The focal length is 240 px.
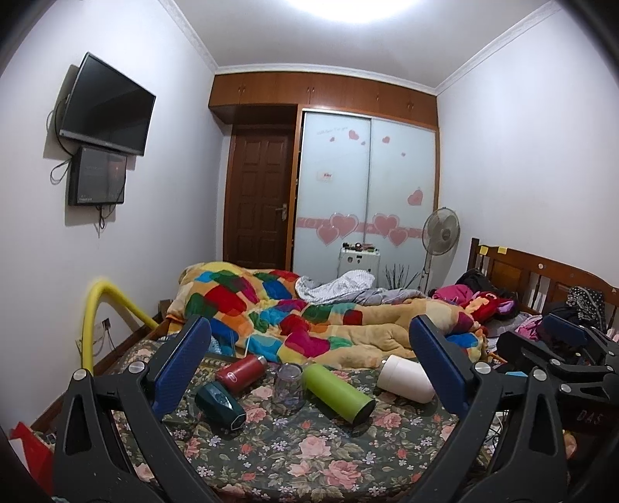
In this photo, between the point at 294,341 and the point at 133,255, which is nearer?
the point at 294,341

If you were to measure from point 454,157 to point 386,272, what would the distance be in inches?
56.27

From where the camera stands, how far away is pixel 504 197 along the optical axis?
1.269m

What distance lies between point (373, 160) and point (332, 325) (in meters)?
1.919

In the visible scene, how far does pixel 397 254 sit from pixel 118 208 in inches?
99.14

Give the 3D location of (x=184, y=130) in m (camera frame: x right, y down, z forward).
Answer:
(-1.172, -1.108, 1.790)

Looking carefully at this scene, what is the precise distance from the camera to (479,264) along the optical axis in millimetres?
1519

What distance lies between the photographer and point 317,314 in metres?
1.028

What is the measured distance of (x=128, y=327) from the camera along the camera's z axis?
1.224 meters

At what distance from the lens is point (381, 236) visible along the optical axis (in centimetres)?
241.3

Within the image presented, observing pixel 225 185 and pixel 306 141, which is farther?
pixel 225 185

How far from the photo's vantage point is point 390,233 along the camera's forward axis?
2407 millimetres

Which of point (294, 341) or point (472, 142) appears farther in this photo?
point (472, 142)

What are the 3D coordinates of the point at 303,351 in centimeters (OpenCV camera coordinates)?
(-2.1, 34.2, 74.2)

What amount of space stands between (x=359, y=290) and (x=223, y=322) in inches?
26.91

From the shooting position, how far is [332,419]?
15.32 inches

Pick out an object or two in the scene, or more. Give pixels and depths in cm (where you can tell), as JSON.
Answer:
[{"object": "red bottle", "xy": [241, 368], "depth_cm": 45.9}, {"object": "patchwork quilt", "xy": [310, 317]}, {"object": "white bottle", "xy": [404, 380], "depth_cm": 42.5}, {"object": "green bottle", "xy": [338, 393], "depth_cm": 40.5}, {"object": "clear glass cup", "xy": [288, 388]}, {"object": "floral bedcover", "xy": [310, 452], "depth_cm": 30.5}]

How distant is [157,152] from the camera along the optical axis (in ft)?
4.775
